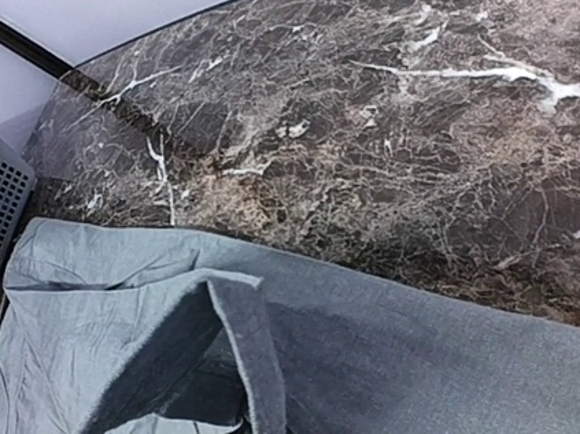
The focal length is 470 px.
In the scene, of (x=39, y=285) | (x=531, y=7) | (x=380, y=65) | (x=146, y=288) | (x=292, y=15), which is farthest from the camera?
(x=39, y=285)

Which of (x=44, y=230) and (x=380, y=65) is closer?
(x=380, y=65)

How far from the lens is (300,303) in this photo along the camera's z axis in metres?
0.250

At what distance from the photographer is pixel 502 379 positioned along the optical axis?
17.4 cm

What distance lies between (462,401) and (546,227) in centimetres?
8.6

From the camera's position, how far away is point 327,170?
28.6cm

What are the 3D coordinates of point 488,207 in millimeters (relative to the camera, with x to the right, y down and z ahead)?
(96, -5, 214)

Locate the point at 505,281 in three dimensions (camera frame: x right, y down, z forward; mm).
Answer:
(97, 28, 194)

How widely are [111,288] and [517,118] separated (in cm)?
32.4

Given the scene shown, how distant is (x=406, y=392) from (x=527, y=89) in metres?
0.166

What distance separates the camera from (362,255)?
24.6 cm

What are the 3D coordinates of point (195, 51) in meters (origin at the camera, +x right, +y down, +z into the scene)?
(-0.097, -0.174, 0.464)

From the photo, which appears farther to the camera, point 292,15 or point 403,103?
point 292,15

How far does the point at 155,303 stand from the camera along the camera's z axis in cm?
32.2

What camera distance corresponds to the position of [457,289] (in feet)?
0.681

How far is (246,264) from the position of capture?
28.5cm

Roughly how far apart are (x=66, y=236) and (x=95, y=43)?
43.0cm

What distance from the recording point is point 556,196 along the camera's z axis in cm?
19.4

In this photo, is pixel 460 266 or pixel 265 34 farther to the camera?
pixel 265 34

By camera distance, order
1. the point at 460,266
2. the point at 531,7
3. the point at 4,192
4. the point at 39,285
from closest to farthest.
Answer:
the point at 460,266 → the point at 531,7 → the point at 39,285 → the point at 4,192

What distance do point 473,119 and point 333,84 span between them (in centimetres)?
11.0

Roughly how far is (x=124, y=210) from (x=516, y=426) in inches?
14.43

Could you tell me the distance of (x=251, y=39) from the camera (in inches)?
15.99
